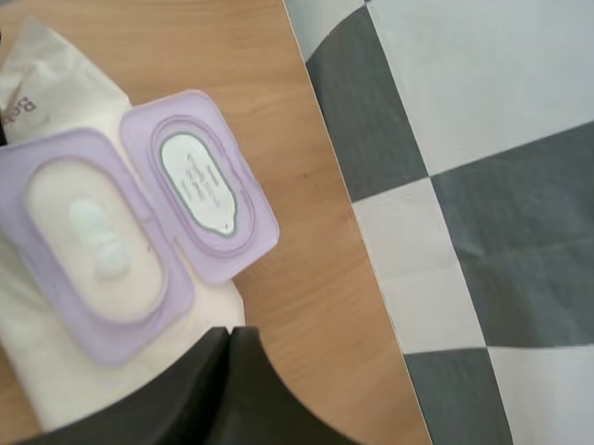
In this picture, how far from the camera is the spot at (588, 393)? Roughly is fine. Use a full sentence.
The picture puts the spot at (588, 393) at a depth of 31 cm.
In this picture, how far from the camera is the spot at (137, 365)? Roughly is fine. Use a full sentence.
The picture puts the spot at (137, 365) at a depth of 21 cm.
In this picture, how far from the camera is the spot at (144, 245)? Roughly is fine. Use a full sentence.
The picture puts the spot at (144, 245) at a depth of 21 cm.
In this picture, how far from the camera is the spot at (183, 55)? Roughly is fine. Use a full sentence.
The picture puts the spot at (183, 55) at a depth of 33 cm.
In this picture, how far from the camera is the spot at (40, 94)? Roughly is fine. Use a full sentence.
The picture puts the spot at (40, 94) at a depth of 21 cm.
